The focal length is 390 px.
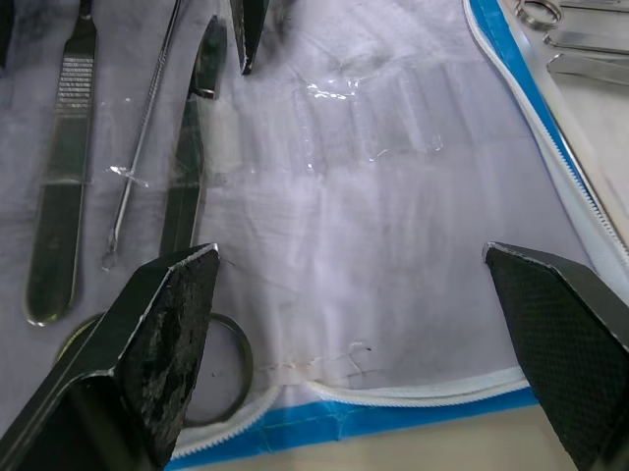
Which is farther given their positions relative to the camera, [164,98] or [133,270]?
[164,98]

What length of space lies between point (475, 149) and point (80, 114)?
0.386 feet

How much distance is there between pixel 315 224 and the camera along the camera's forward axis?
0.358 feet

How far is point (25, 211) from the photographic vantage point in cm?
9.8

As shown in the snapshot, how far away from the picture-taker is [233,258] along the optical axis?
4.02 inches

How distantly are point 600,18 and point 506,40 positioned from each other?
10.1cm

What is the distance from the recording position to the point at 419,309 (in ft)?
0.33

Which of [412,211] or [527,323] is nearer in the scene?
[527,323]

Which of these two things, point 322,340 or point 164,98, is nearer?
point 322,340

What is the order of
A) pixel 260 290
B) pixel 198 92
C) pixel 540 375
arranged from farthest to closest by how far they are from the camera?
1. pixel 198 92
2. pixel 260 290
3. pixel 540 375

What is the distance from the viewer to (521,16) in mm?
175

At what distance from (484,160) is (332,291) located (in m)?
0.06

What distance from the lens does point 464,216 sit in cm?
11.0

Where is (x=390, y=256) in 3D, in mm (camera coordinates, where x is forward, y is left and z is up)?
(107, -21, -7)

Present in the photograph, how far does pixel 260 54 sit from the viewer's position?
5.08 inches

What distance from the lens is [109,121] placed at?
112 mm

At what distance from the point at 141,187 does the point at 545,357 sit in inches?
4.14

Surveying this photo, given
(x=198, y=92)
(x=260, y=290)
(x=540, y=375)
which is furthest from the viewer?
(x=198, y=92)

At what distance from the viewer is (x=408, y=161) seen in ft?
0.37

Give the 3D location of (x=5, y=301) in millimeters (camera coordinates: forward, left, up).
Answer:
(89, 72, -17)

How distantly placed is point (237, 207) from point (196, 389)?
48mm

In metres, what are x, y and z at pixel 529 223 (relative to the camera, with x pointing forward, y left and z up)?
(0.110, -0.062, 0.002)
